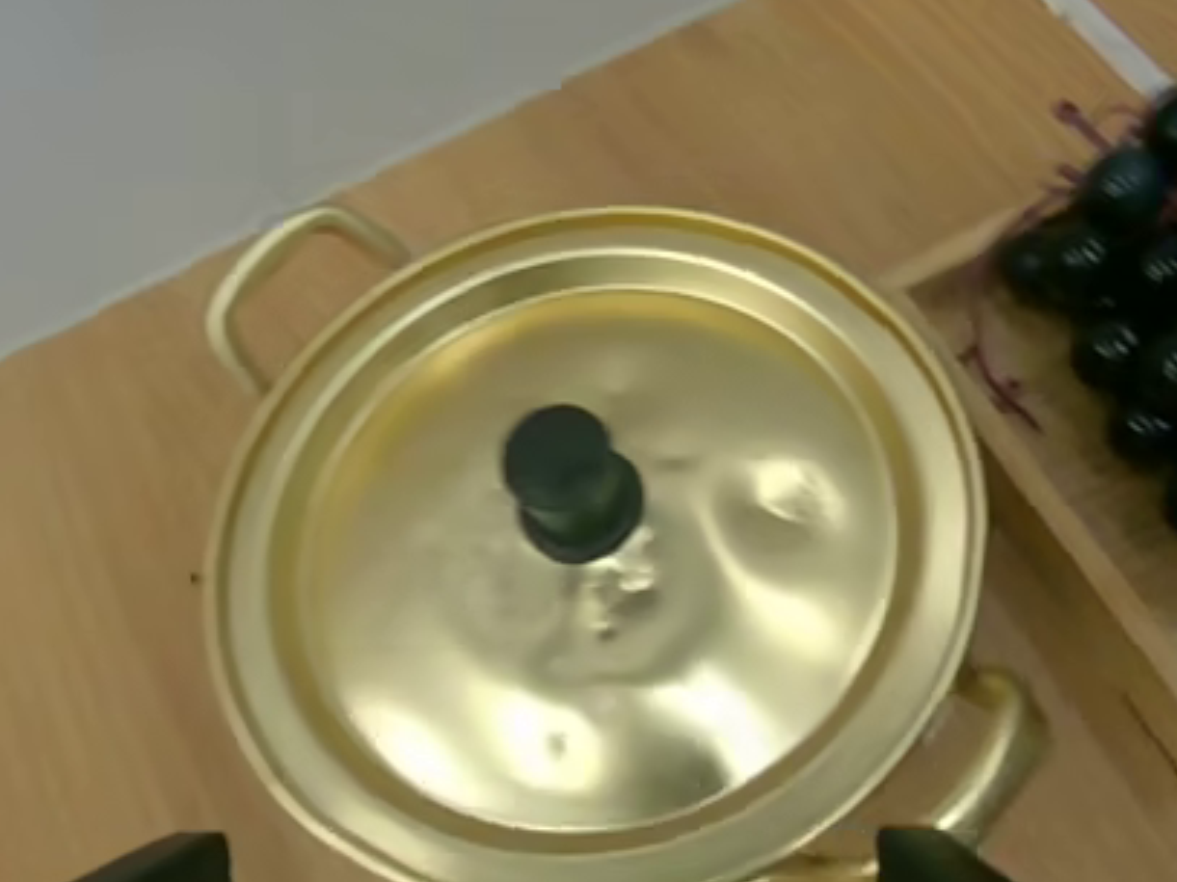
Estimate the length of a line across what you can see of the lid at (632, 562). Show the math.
Physical size: about 16.9 cm
Endpoints: (212, 562), (978, 562)
Apparent size = 978 - 212 = 766 px
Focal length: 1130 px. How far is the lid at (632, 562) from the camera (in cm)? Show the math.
Depth = focal length * physical size / apparent size = 1130 * 16.9 / 766 = 24.9 cm
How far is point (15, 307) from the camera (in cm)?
37.3
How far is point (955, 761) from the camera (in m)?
0.289
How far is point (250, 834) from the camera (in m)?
0.308
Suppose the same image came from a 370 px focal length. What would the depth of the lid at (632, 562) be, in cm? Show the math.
Depth = focal length * physical size / apparent size = 370 * 16.9 / 766 = 8.2 cm
